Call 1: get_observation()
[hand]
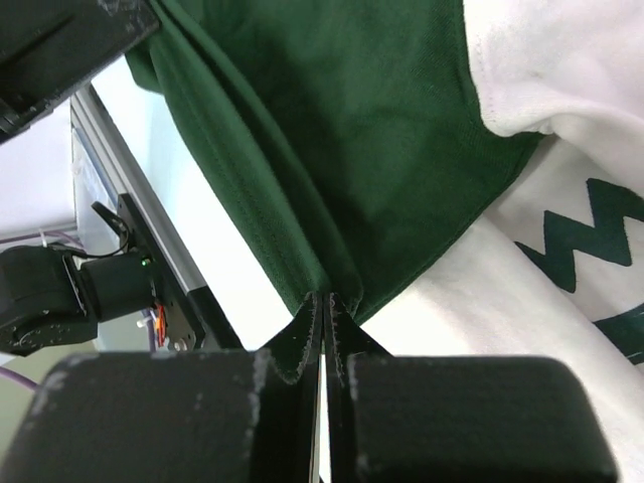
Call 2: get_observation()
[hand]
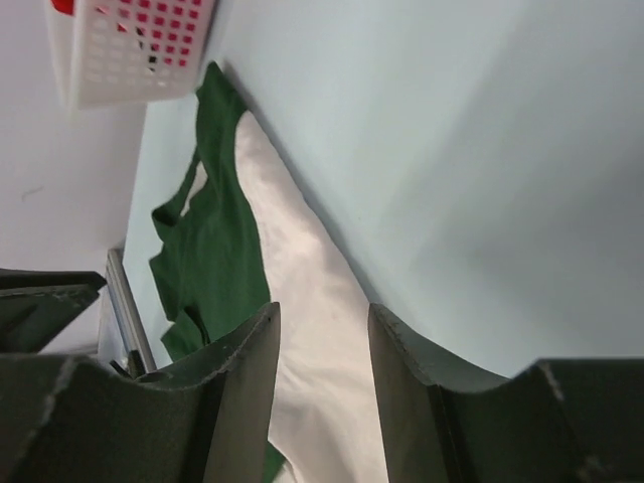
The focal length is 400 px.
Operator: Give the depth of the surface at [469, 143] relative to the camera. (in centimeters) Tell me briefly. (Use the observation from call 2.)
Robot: Depth: 17.7 cm.
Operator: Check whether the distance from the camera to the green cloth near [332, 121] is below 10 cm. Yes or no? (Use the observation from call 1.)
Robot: no
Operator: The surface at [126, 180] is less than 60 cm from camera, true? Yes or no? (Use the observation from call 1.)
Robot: yes
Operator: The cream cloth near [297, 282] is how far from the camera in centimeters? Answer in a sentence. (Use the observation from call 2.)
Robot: It's 25.7 cm away.
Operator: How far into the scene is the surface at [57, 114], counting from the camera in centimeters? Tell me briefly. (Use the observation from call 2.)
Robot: Depth: 51.4 cm.
